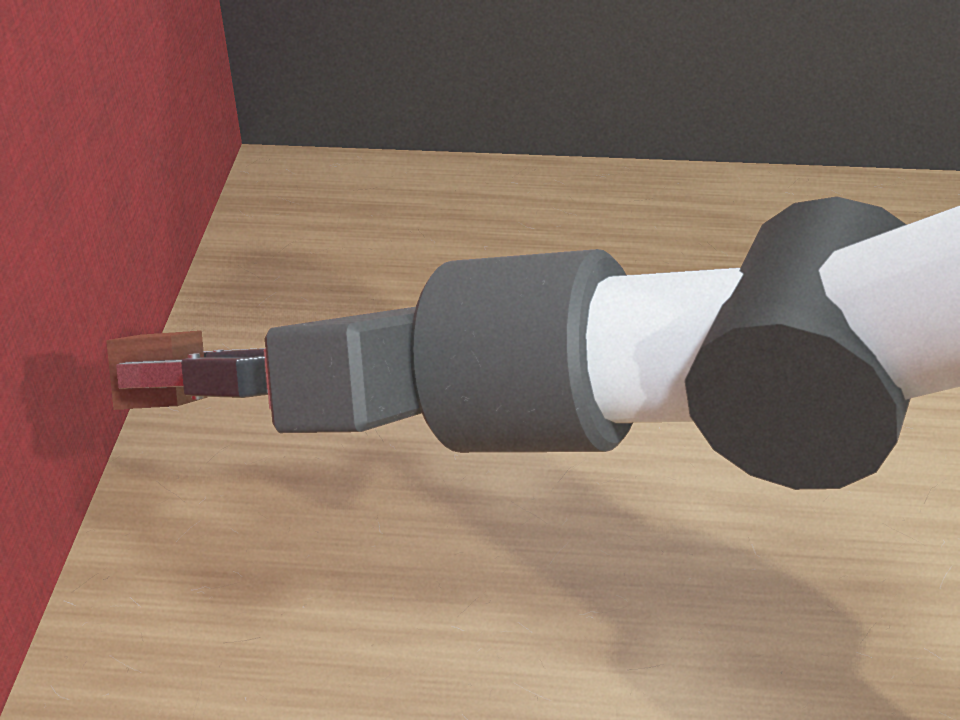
What's the range from the camera to the surface at (610, 324)?

~42.5 cm

What's the range from the camera to the surface at (767, 374)?

~39.0 cm

What's the range from the camera to the surface at (808, 711)?

~59.2 cm

What's the range from the camera to the surface at (849, 413)?

~38.6 cm

What's the range from the camera to the surface at (765, 433)?

~40.5 cm

What's the range from the camera to the surface at (369, 334)?

~42.3 cm

Estimate depth: the surface at (298, 32).

~89.9 cm

Can you estimate how far the surface at (765, 433) is from the surface at (298, 32)?

~59.5 cm

